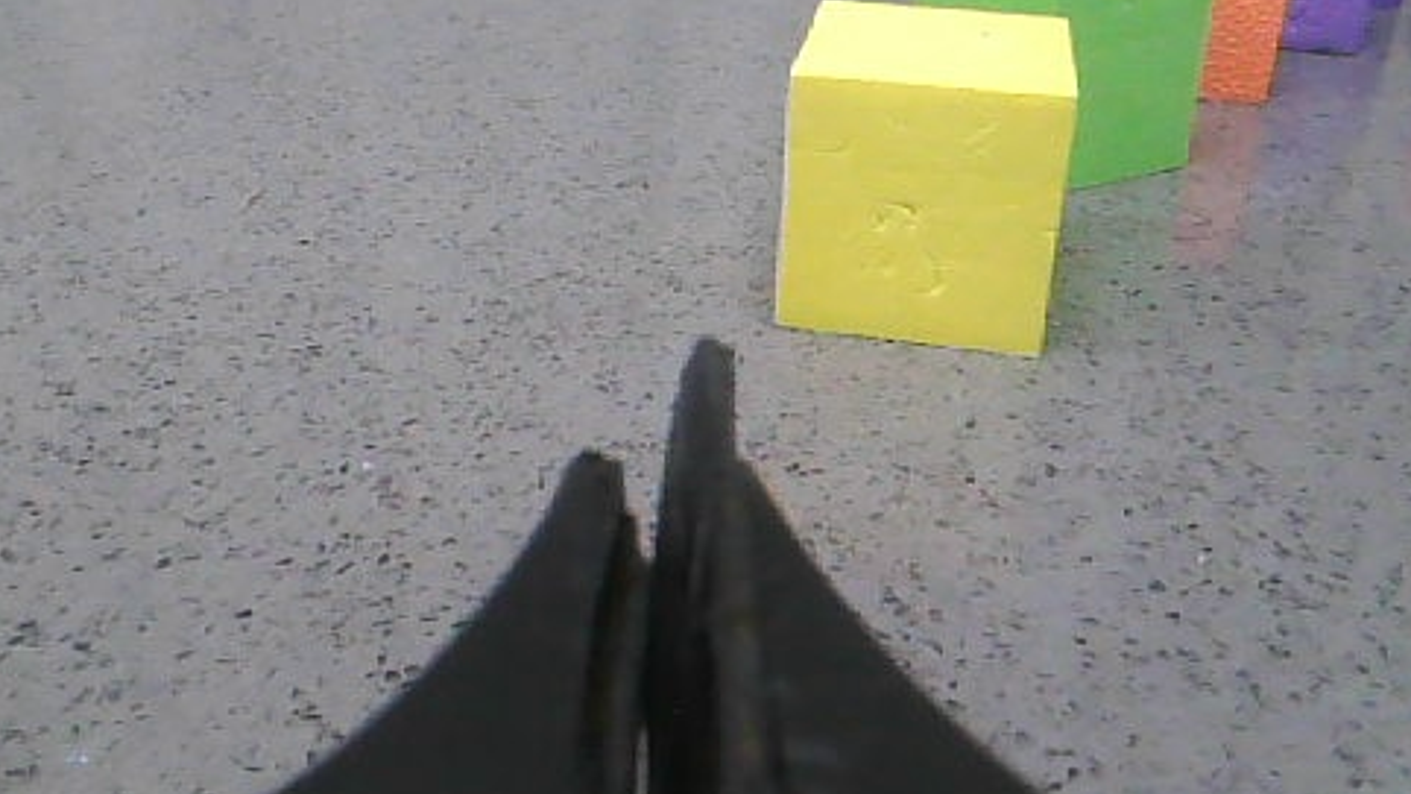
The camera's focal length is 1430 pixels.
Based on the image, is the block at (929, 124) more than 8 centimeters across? nope
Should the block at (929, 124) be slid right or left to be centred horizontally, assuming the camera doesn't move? left
